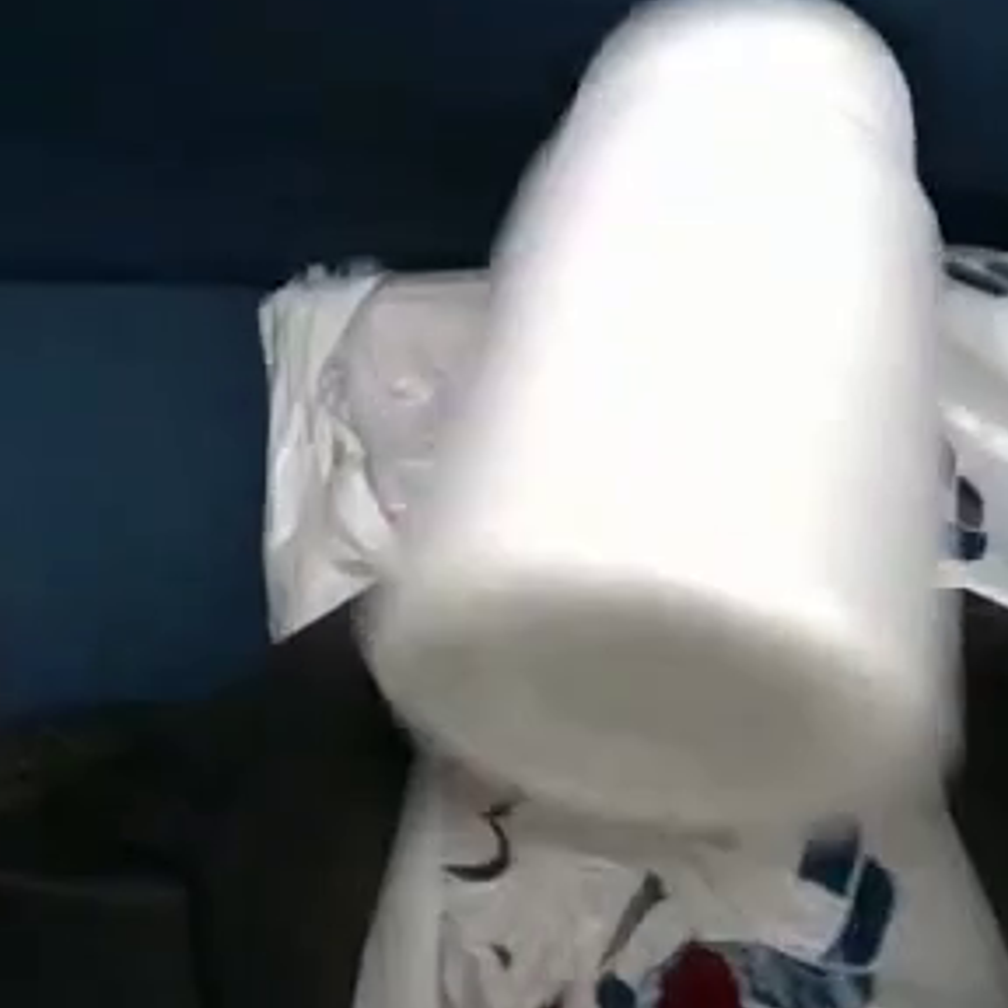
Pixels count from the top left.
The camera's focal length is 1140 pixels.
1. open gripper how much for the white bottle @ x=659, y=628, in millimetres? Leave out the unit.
37
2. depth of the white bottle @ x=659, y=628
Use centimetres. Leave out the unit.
7.3
